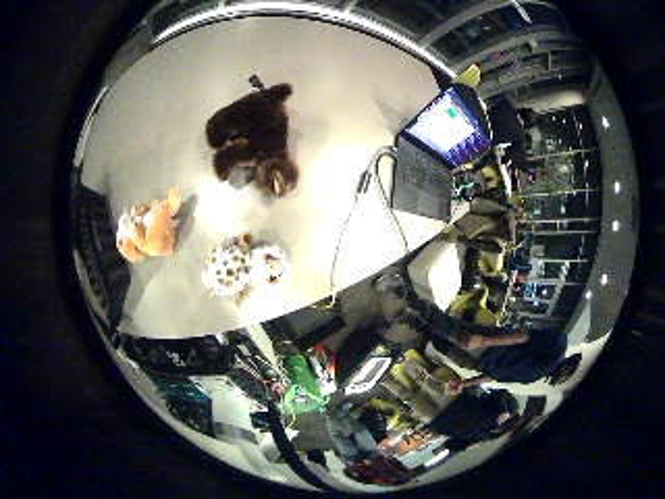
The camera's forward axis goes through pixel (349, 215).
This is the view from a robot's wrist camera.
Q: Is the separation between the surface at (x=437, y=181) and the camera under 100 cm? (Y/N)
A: Y.
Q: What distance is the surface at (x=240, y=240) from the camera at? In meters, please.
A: Roughly 0.248 m.
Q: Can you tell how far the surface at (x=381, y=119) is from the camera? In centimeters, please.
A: Roughly 46.3 cm.
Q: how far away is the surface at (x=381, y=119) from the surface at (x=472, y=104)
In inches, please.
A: Roughly 67.9 in.
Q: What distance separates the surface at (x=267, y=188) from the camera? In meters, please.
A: Roughly 0.254 m.
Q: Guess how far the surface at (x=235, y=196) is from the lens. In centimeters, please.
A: Roughly 26.6 cm.
